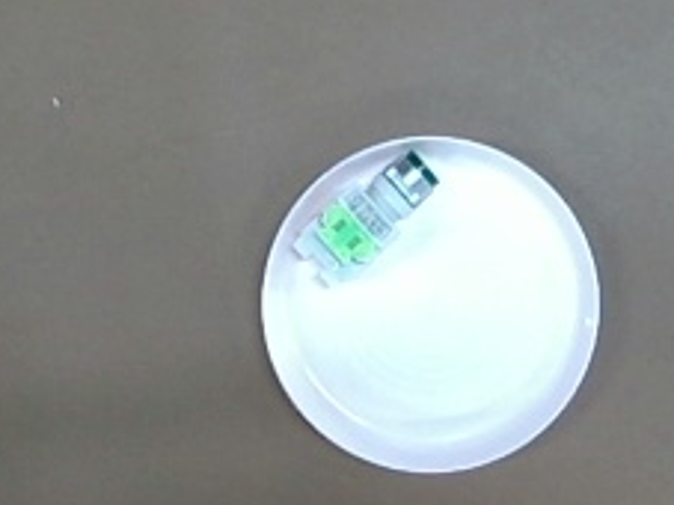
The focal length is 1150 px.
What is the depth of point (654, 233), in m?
0.641
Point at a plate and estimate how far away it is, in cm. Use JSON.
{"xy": [437, 360], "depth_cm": 64.4}
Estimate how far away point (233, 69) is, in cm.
63.5
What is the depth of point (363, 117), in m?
0.637
